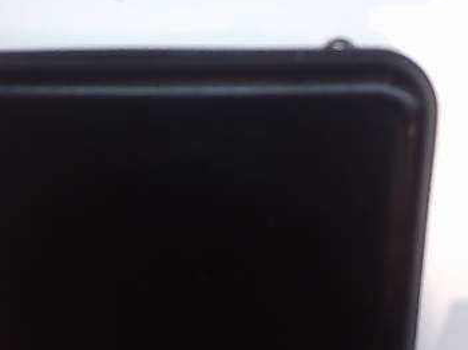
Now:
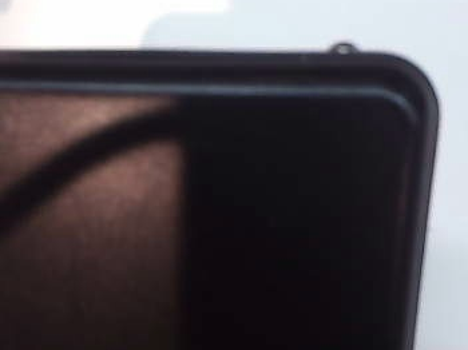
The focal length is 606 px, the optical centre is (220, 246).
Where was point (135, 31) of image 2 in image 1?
out of view
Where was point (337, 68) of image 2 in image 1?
on the gripper
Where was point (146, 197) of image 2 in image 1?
moved
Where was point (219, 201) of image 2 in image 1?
moved
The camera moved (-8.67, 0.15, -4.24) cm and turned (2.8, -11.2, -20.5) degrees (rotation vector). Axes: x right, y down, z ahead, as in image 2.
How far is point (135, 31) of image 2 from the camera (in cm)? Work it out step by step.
In image 1: out of view, so can't triangulate
Depth by eye ≈ 15.5 cm
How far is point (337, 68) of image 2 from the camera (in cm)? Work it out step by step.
In image 1: it moves with the camera, so can't triangulate
Depth by eye ≈ 6.8 cm
